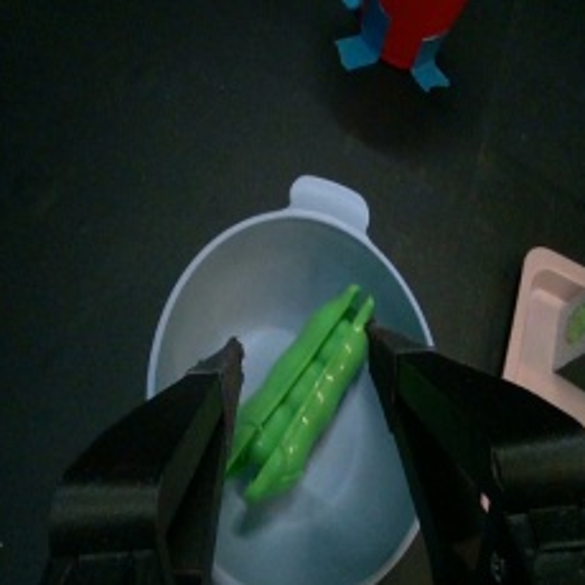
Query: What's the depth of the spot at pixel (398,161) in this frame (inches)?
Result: I'd say 10.6 inches.
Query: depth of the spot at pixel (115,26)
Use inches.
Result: The spot at pixel (115,26) sits about 10.8 inches away.
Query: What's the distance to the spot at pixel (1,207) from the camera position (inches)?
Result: 8.8 inches, roughly.
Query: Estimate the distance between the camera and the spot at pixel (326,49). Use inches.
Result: Around 11.5 inches.
